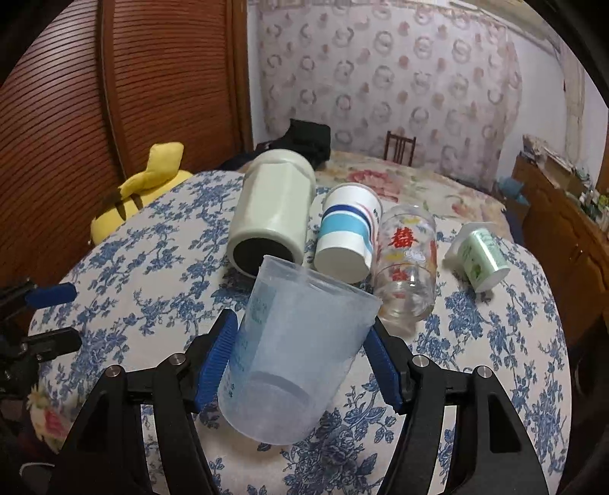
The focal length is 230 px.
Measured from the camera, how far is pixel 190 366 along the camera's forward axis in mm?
70

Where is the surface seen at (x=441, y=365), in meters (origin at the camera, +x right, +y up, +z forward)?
(0.120, -0.094, 0.153)

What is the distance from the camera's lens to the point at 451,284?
0.219 m

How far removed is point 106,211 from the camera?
1.591ft

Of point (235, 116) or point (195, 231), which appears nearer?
point (195, 231)

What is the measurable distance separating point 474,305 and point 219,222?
0.331m

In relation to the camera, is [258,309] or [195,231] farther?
[195,231]

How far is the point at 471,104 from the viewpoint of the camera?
1.177 m

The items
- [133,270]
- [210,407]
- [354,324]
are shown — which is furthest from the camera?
[133,270]

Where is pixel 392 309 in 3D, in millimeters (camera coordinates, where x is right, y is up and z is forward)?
(80, -48, 183)

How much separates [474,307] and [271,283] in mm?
224

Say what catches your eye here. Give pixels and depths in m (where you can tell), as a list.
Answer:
- big pale green jar (272, 209): 0.195 m
- translucent plastic cup (297, 350): 0.088 m
- small green yogurt cup (480, 255): 0.192 m
- floral tablecloth (495, 343)
- striped paper cup (348, 236): 0.195 m
- printed drinking glass (407, 267)

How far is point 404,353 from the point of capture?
79 millimetres

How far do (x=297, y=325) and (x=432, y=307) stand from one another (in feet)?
0.431

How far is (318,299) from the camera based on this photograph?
0.293 ft

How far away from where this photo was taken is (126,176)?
656mm

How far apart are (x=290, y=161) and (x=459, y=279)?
0.779ft

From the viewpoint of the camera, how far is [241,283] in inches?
8.87
